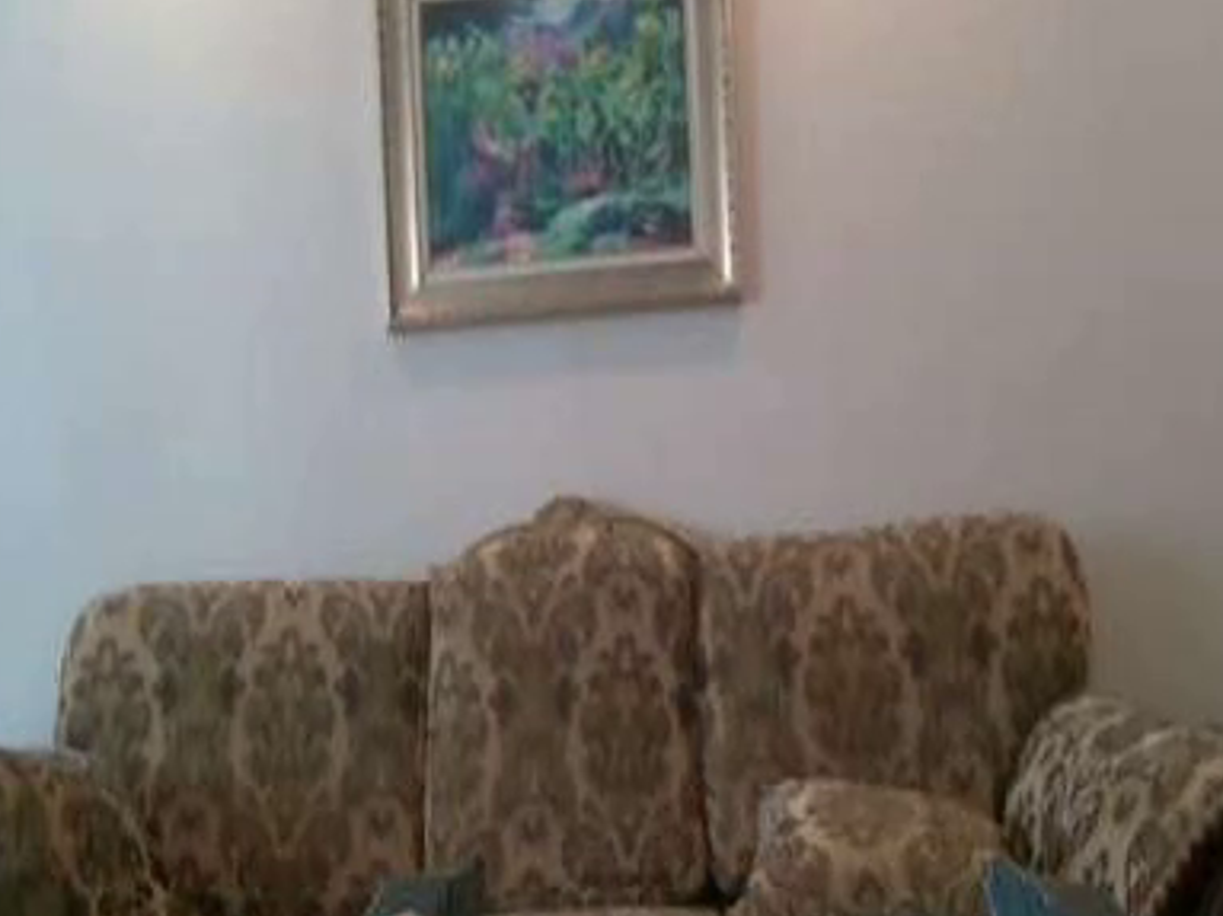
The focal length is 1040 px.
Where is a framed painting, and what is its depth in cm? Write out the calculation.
Pixel: (554, 65)
Edges: (384, 131), (728, 119)
Size in pixels = √((728 − 384)² + (131 − 119)²) = 344 px
Actual size ≈ 77.2 cm
Distance from the camera = focal length × actual size ÷ size in pixels = 1040 × 77.2 ÷ 344 = 233.4 cm
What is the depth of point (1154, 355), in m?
2.27
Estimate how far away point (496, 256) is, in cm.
233.3
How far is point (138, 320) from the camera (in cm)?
235.6
